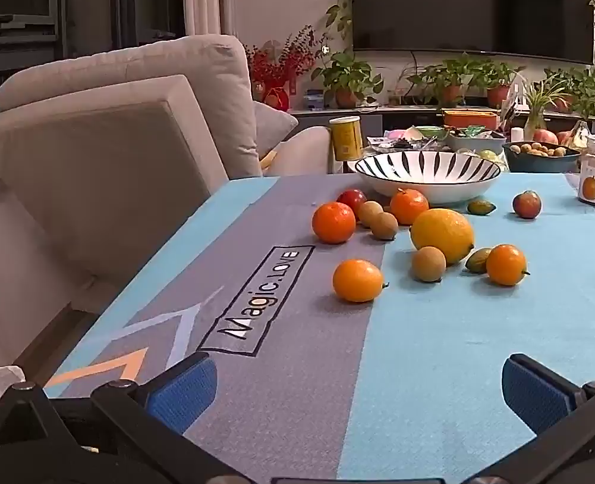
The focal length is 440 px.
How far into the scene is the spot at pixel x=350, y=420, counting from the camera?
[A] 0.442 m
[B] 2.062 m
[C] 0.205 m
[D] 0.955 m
[C] 0.205 m

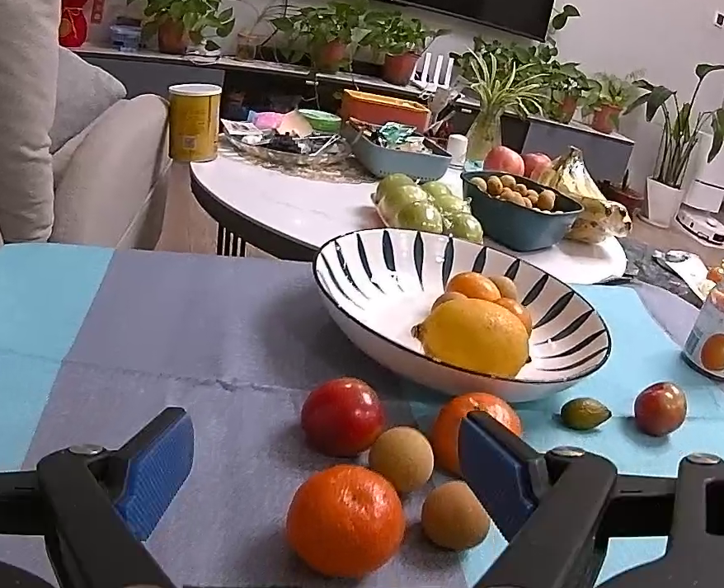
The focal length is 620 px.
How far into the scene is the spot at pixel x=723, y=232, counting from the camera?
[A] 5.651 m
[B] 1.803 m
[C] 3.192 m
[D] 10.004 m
[C] 3.192 m

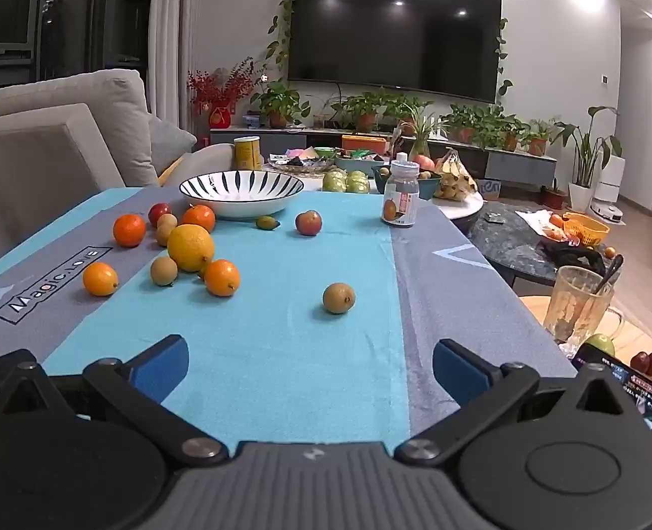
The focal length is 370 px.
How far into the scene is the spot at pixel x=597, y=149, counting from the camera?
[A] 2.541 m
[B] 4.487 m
[A] 2.541 m

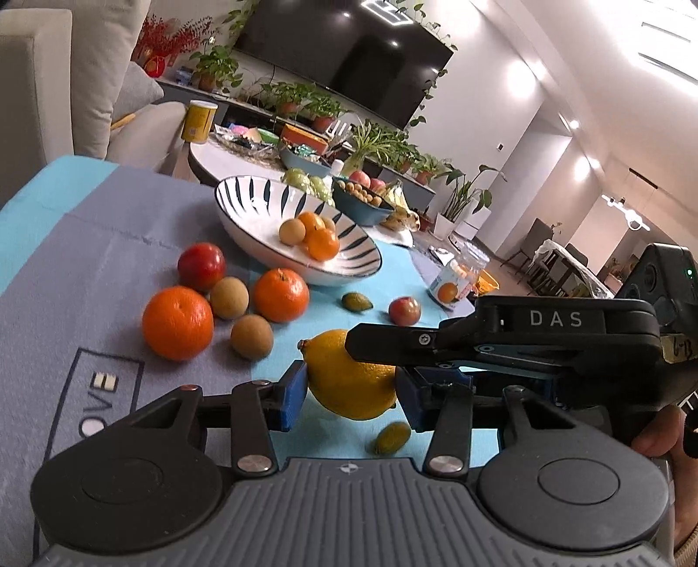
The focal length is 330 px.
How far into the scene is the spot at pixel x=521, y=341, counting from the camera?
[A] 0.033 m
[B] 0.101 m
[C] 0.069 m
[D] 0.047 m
[B] 0.101 m

